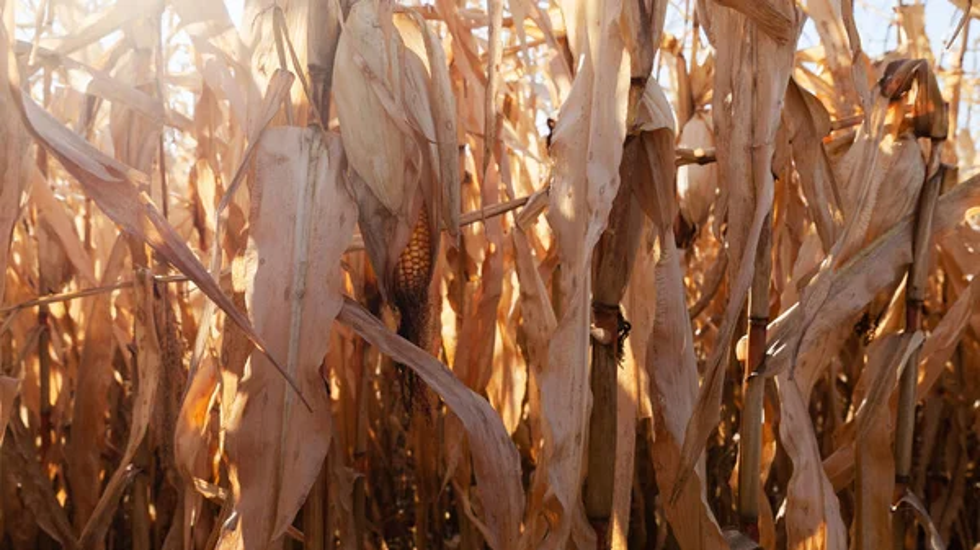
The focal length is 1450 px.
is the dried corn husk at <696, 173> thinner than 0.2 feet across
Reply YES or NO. YES
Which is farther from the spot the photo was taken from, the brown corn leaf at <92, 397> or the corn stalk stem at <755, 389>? the brown corn leaf
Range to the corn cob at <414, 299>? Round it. ~4 feet
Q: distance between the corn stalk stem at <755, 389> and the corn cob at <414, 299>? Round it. ~1 foot
